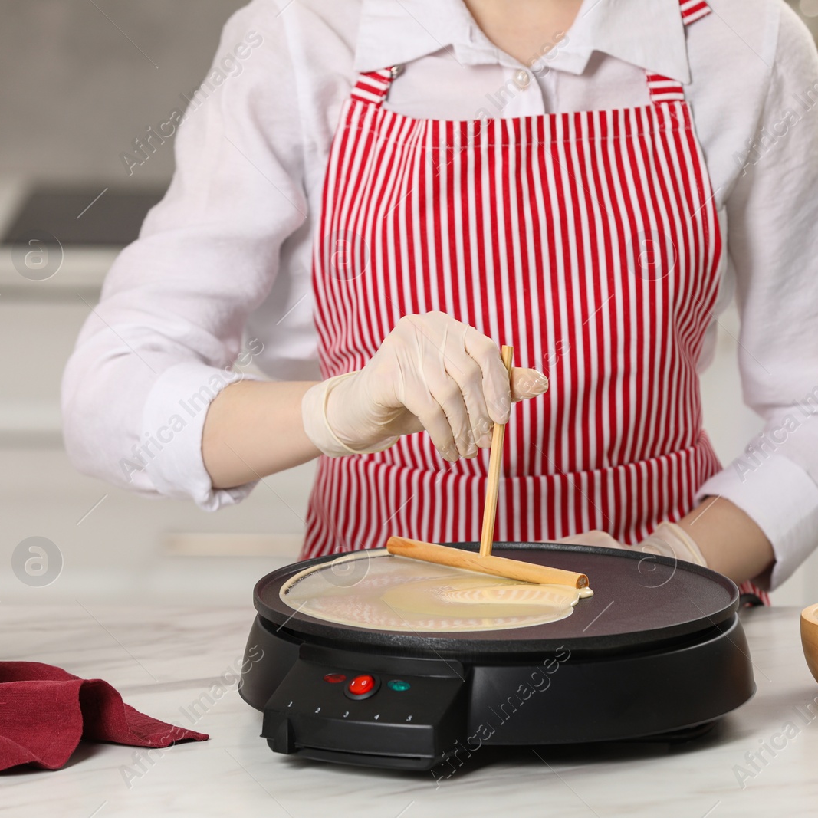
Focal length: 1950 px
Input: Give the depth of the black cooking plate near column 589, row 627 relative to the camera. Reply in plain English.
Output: I'd estimate 1.18 meters.
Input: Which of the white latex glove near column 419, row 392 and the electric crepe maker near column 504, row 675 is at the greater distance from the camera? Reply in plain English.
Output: Looks like the white latex glove.
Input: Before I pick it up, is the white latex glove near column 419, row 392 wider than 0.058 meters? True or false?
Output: True
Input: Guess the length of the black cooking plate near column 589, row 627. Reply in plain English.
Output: About 0.29 meters, I think.
